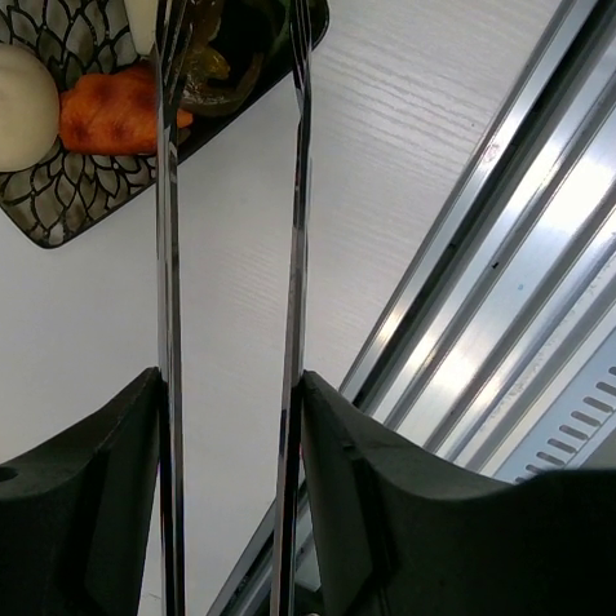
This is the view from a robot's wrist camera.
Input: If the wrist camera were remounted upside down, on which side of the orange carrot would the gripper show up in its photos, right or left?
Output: left
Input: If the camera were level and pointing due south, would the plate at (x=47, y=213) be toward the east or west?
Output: east
